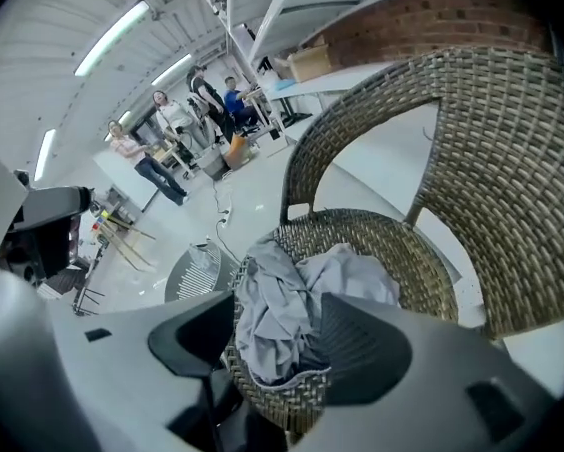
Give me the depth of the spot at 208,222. 1342 mm
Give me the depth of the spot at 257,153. 1965 mm
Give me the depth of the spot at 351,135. 239 mm
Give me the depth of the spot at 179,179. 3289 mm
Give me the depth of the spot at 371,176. 639 mm
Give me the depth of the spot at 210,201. 1613 mm
